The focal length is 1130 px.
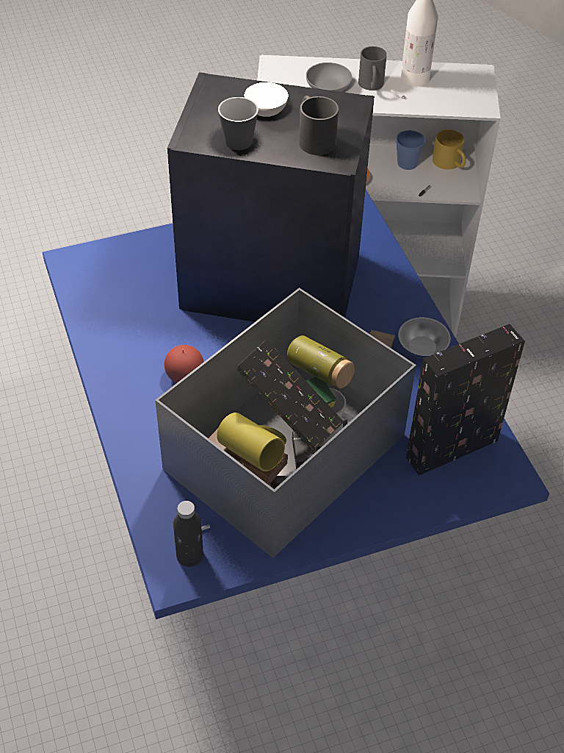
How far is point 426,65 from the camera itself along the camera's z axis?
2917mm

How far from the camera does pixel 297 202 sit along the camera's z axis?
223.3 centimetres

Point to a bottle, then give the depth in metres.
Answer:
(188, 535), 2.036 metres

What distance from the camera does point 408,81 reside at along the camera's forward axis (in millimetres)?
2954

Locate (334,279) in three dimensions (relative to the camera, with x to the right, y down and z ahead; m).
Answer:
(0.110, -0.203, 2.374)

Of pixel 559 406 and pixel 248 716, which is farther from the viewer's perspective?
pixel 559 406

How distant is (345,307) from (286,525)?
1.960 feet

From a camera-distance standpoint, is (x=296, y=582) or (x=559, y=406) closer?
(x=296, y=582)

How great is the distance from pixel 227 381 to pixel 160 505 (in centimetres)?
27.9

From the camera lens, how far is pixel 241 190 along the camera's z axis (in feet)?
7.341

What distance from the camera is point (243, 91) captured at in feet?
7.614

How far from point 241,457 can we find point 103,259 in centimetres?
76.0

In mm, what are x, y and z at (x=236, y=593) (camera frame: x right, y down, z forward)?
(-84, 403, 2108)

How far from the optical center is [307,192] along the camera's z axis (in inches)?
86.94

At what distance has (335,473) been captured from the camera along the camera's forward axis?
214.5cm

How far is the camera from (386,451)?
229.8cm

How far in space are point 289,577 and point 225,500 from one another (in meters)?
0.189

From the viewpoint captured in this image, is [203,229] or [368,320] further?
[368,320]
